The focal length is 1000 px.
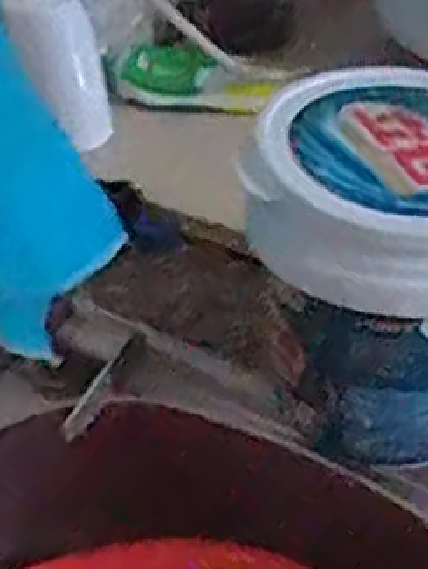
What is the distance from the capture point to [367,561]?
0.495 m

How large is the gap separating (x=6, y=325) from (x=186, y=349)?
0.146m

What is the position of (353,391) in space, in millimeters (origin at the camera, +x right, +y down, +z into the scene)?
(65, 50, 462)

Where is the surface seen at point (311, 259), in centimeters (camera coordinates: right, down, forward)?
(4.1, -1.0, 41.6)

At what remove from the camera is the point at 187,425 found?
0.556 metres

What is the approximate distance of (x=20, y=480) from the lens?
56.5 cm

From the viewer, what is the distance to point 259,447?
0.541 metres

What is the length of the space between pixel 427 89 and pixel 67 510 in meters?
0.299

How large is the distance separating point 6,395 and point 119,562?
0.368 ft

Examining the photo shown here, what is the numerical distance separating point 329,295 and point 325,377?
60 millimetres

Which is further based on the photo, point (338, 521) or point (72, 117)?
point (72, 117)

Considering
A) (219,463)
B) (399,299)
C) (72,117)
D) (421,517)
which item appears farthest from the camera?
(72,117)

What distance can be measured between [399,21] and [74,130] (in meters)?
0.240

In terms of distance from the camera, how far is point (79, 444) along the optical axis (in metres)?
0.567

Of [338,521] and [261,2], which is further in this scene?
[261,2]

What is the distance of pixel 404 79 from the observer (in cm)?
48.9

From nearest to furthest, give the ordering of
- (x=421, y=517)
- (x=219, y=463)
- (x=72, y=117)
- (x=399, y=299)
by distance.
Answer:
(x=399, y=299)
(x=421, y=517)
(x=219, y=463)
(x=72, y=117)

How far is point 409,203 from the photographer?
0.408 metres

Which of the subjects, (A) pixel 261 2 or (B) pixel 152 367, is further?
(A) pixel 261 2

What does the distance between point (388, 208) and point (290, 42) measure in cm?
39.9

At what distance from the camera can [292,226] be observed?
1.359 ft

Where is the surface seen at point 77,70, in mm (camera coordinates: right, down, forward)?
(-87, -137, 683)

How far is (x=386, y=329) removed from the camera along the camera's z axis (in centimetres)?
42.8
